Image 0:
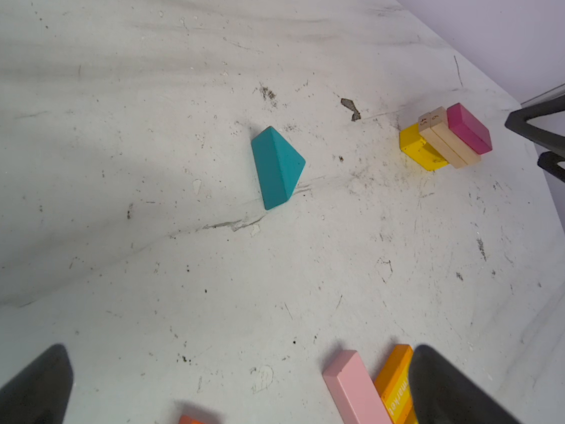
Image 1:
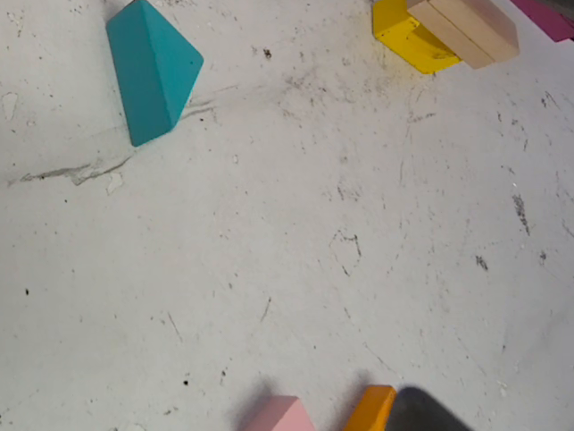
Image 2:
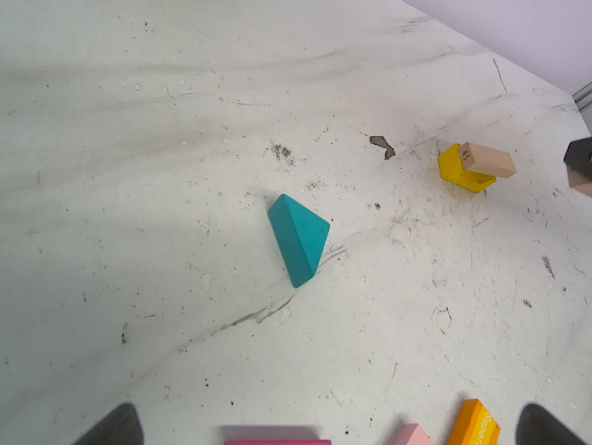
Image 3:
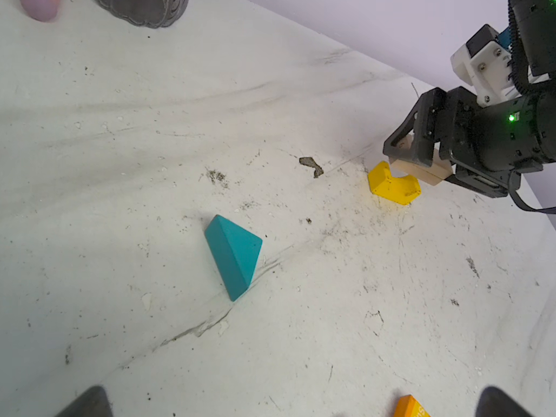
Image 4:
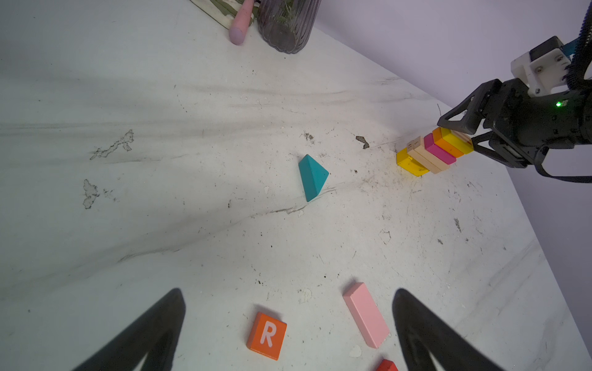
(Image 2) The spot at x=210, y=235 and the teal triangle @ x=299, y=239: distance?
It comes to 6.0 centimetres.
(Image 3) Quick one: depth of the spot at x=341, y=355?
30.4 centimetres, roughly.
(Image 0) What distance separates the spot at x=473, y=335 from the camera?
Maybe 41.2 centimetres.
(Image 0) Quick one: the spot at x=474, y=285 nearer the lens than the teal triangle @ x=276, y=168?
no
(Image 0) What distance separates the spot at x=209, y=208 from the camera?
24.2 centimetres from the camera.
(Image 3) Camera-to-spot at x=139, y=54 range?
Close to 36.5 centimetres.
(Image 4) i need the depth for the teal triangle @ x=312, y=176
Close to 28.2 centimetres.
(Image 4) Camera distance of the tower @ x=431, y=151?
The depth is 37.0 centimetres.
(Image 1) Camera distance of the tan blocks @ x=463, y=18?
Its depth is about 42.0 centimetres.
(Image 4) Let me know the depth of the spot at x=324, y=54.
Close to 46.4 centimetres.
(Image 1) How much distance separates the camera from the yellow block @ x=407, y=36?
Around 44.1 centimetres.
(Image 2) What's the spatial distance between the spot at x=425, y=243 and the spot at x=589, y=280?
~29.5 centimetres
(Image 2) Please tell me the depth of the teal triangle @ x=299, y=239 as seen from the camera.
25.4 centimetres from the camera.
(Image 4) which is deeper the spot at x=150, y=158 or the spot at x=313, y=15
Looks like the spot at x=313, y=15.
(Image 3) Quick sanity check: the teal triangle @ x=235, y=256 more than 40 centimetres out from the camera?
no
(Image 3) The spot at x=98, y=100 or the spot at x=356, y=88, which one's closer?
The spot at x=98, y=100 is in front.
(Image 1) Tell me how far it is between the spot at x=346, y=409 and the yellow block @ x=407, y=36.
It comes to 23.2 centimetres.
